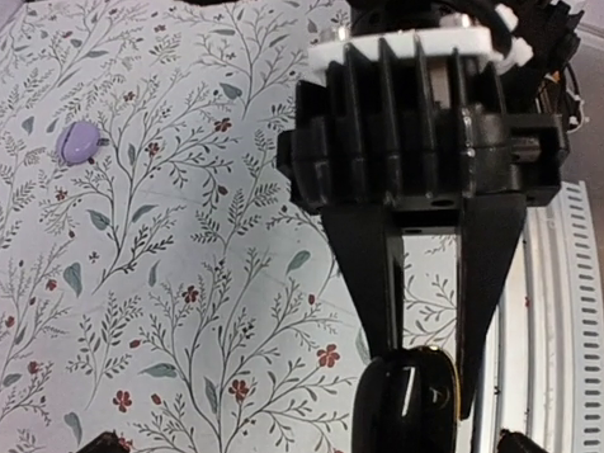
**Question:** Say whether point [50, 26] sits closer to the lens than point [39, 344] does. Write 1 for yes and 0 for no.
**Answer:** 0

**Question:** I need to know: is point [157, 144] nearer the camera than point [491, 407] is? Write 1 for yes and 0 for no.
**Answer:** 0

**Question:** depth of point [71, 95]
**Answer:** around 18.1 in

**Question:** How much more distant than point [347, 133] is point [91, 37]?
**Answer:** around 17.7 in

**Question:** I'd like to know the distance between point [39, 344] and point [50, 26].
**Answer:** around 19.1 in

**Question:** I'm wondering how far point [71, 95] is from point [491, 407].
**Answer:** around 21.6 in

